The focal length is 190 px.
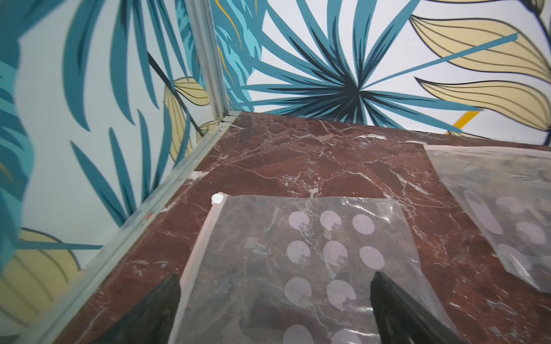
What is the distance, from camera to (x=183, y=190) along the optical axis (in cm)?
28.4

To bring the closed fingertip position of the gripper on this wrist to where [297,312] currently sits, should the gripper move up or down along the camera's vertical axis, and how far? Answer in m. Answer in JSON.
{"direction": "down", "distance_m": 0.069}

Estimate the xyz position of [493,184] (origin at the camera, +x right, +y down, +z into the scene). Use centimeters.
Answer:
(30.3, 1.7, 26.7)

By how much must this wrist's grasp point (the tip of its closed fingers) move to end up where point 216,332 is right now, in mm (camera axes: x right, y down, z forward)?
(-50, 80, 71)

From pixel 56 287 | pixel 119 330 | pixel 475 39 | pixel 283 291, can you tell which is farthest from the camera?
pixel 475 39

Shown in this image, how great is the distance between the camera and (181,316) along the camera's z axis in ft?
0.573

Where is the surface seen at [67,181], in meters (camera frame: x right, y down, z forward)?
(-0.243, 0.011, 0.225)

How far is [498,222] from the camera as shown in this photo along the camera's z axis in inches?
8.83

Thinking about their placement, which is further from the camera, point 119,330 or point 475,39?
point 475,39

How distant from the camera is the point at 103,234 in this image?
27.6cm

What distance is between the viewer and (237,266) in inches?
8.07

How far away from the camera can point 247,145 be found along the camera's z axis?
0.359m

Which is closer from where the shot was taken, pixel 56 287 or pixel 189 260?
pixel 189 260

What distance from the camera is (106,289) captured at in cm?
19.3

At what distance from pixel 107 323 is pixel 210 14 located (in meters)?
0.464

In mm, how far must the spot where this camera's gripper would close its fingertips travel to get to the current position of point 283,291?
109

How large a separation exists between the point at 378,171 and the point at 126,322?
319mm

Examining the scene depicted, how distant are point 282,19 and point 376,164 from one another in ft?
0.970

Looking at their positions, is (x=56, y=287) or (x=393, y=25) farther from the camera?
(x=393, y=25)

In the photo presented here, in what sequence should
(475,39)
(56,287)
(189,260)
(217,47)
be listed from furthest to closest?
(217,47) → (475,39) → (56,287) → (189,260)

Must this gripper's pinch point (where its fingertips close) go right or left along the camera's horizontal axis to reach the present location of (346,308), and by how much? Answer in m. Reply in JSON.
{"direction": "right", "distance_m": 0.065}

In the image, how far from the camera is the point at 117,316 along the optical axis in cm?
17.7

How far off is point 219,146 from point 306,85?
8.67 inches

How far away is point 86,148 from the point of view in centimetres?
23.9

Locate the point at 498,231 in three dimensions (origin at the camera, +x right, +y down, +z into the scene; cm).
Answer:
(25.2, 6.4, 21.6)

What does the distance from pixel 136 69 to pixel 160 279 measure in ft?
0.902

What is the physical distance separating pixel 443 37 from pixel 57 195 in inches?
22.74
